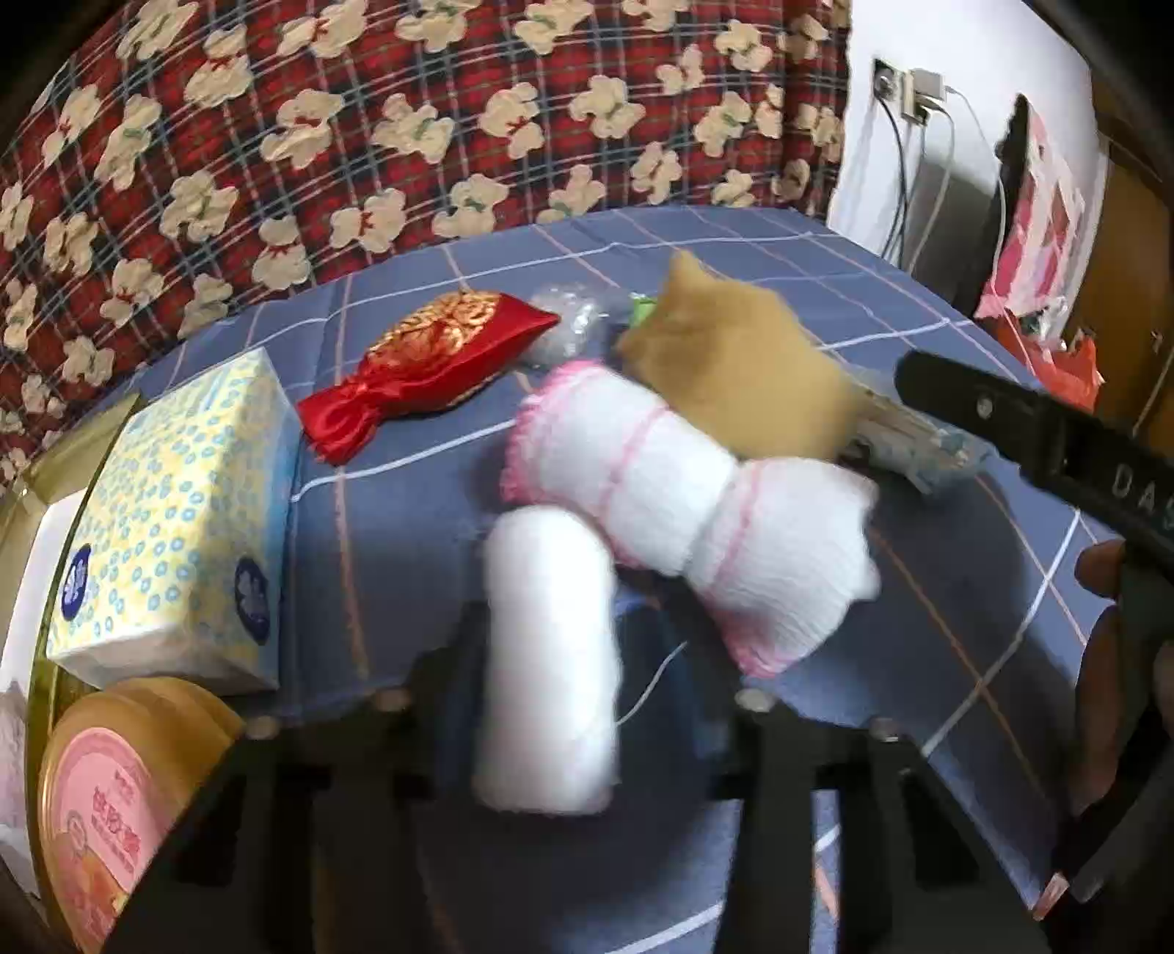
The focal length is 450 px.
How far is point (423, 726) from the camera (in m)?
0.070
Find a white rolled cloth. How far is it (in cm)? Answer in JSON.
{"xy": [547, 661], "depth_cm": 9.4}
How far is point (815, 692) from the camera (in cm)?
10.9
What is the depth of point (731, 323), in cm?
10.0
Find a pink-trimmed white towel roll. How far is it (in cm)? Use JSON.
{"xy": [661, 514], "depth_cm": 10.0}
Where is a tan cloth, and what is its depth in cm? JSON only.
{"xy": [742, 375], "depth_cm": 10.1}
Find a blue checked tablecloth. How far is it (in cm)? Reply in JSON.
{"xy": [954, 588], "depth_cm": 12.5}
